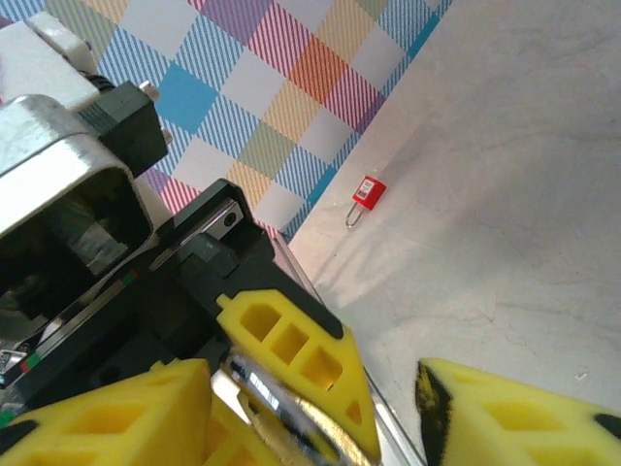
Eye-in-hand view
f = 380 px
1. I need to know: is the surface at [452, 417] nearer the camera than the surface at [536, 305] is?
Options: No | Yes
Yes
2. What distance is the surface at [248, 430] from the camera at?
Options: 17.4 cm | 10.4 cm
10.4 cm
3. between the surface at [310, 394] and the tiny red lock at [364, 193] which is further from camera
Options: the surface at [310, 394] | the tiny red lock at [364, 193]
the tiny red lock at [364, 193]
